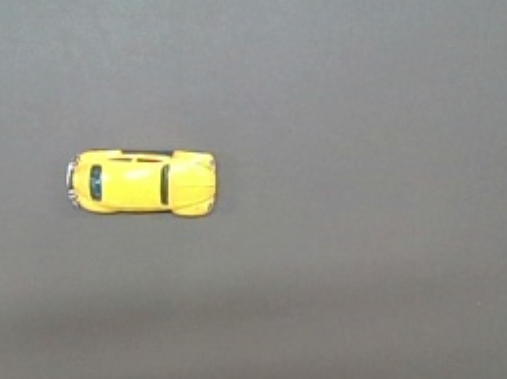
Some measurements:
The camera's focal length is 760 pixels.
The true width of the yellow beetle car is 1.8 in.
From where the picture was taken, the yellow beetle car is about 21.5 in away.
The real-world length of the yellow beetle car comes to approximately 4.3 in.
